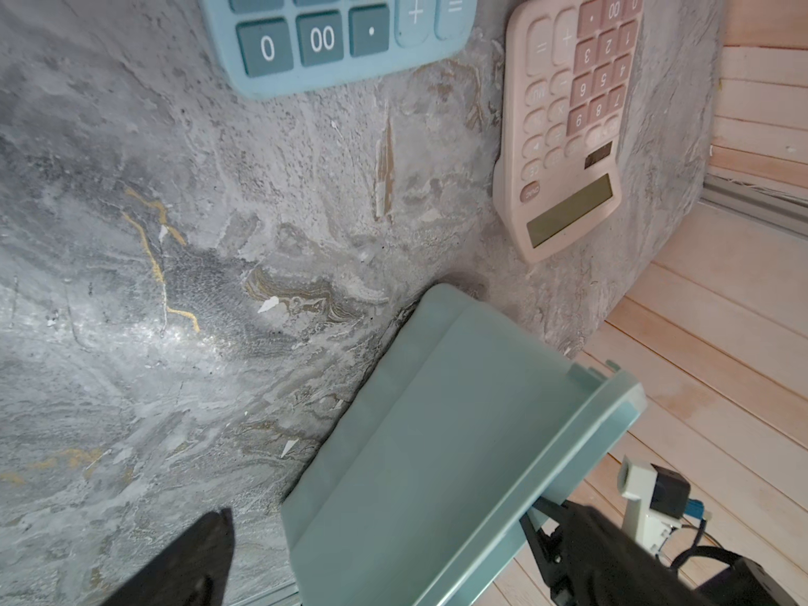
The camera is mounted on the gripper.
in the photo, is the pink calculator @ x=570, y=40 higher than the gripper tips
yes
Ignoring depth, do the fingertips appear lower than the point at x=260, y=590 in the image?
no
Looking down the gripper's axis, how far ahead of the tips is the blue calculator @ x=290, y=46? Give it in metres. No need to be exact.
0.09m
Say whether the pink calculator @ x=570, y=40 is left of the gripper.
no
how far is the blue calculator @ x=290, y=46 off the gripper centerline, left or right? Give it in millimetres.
39mm to the left
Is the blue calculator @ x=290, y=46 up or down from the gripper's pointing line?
up
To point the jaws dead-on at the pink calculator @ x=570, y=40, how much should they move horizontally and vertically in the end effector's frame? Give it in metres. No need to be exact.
0.10m to the right, then 0.13m up
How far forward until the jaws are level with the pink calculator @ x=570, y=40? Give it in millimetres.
190mm
